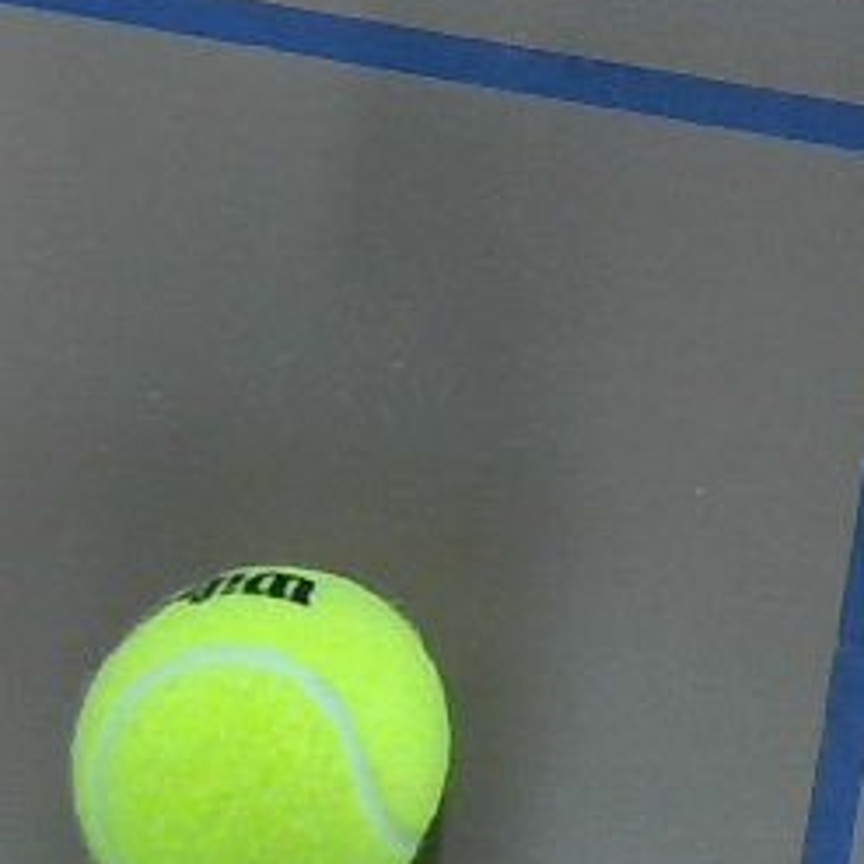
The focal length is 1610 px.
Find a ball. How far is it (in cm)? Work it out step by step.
Pixel: (257, 760)
Edges: (71, 757), (449, 757)
Apparent span = 449 - 71 = 378 px
Actual span ≈ 6.7 cm
Distance from the camera = focal length * actual span / apparent span = 1610 * 6.7 / 378 = 28.5 cm
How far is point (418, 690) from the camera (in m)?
0.299
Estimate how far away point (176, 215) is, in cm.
35.1
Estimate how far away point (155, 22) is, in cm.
35.5
